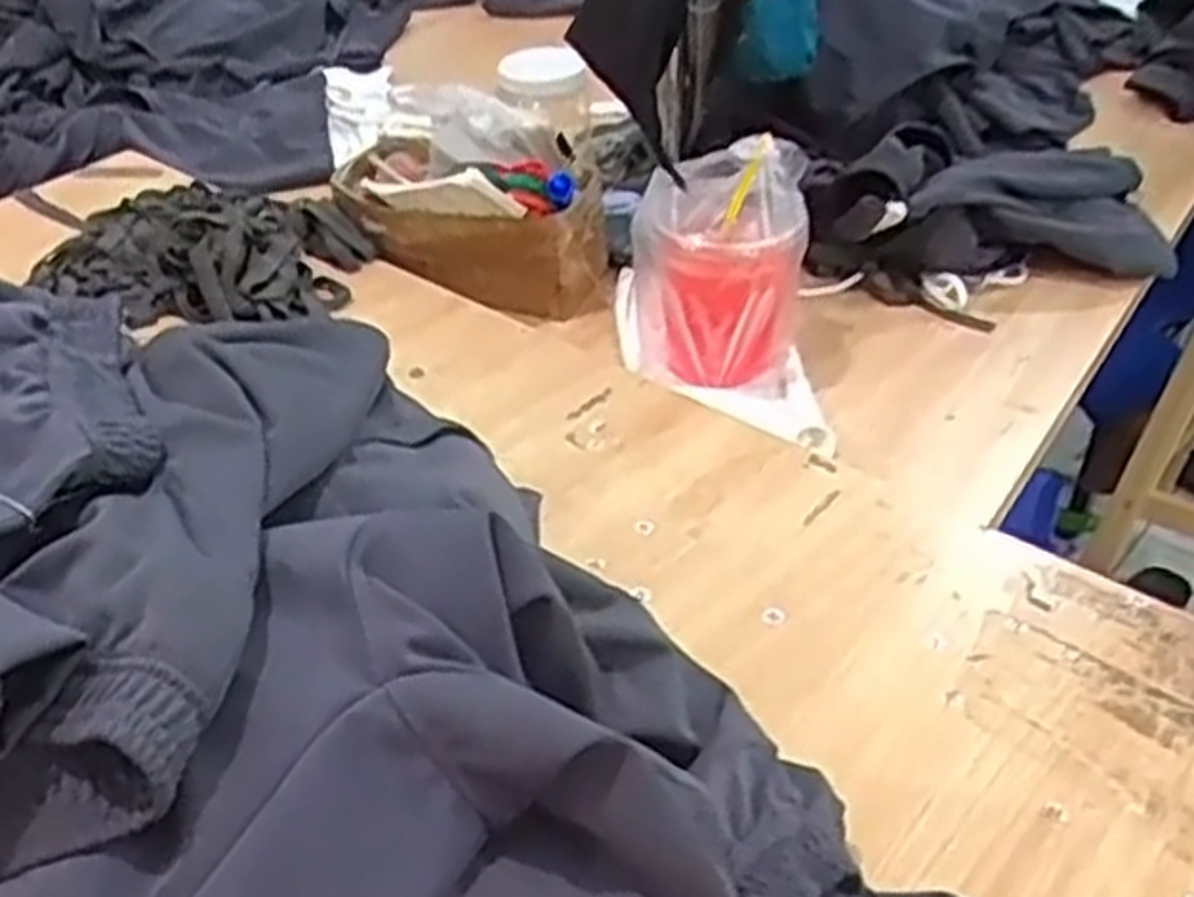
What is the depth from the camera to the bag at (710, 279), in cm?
96.3
